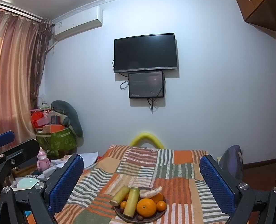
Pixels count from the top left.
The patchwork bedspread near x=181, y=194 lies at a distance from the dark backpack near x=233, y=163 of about 1.0 m.
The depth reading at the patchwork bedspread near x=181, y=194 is 0.4 m.
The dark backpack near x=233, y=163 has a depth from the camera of 1.0 m.
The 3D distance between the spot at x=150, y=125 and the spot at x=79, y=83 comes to 0.9 m.
